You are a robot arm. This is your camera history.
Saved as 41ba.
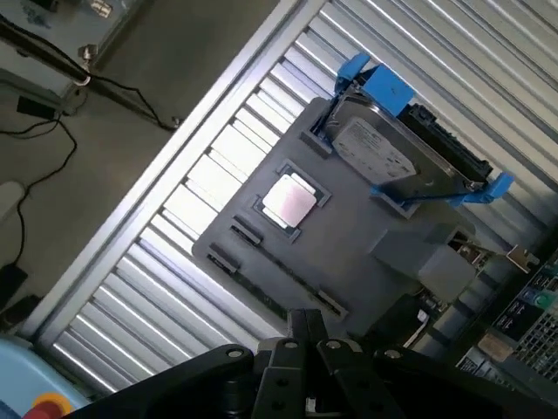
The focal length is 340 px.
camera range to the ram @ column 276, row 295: 0.351 metres
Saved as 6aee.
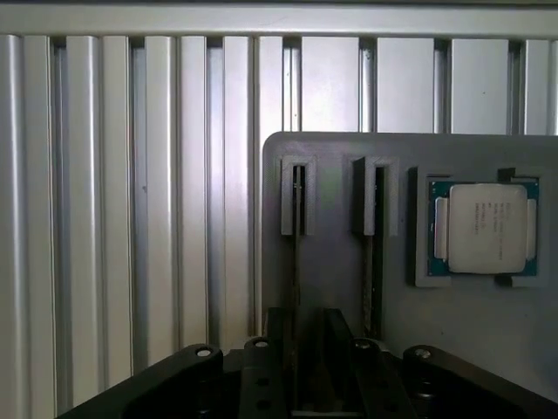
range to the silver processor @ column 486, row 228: 0.160 metres
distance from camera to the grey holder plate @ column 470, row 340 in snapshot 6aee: 0.175 metres
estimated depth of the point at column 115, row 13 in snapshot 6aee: 0.177 metres
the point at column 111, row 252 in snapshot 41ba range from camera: 0.359 metres
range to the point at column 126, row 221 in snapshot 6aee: 0.180 metres
